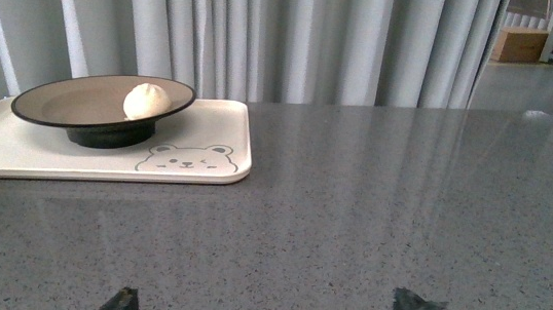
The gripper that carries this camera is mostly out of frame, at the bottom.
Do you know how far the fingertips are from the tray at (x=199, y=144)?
Roughly 43.3 centimeters.
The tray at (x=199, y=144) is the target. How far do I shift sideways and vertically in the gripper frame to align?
4.1 centimeters to the left; 12.0 centimeters down.
